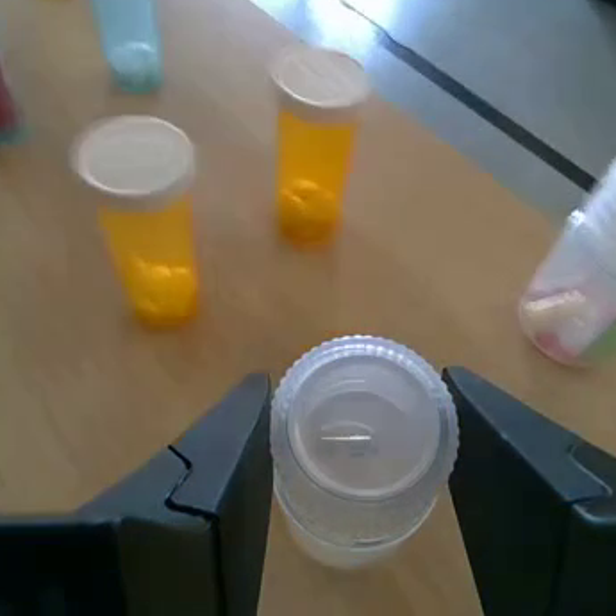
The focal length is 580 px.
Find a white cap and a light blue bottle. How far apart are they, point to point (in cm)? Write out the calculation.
White cap: at (133, 154), depth ≈ 13.3 cm
Light blue bottle: at (136, 63), depth ≈ 22.9 cm
Offset across the image ≈ 6.6 cm
Depth offset = 22.9 - 13.3 = 9.6 cm
Distance = √(offset across the image² + depth offset²) = √(6.6² + 9.6²) = 11.6 cm
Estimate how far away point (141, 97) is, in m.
0.235
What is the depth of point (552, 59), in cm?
195.6
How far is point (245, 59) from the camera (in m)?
0.253
